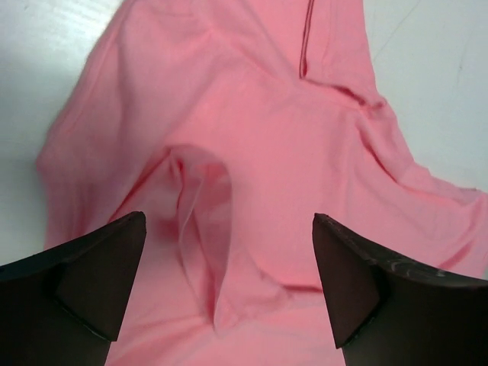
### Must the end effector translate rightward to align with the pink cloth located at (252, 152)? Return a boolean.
true

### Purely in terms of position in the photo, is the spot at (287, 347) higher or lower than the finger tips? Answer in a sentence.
The spot at (287, 347) is lower in the photo.

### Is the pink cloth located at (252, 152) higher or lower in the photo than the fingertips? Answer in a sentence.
The pink cloth located at (252, 152) is higher in the photo.

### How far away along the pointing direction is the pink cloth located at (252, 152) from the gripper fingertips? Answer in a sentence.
Ignoring sideways offset, the pink cloth located at (252, 152) is ahead of the fingertips along the approach axis by 8.6 centimeters.

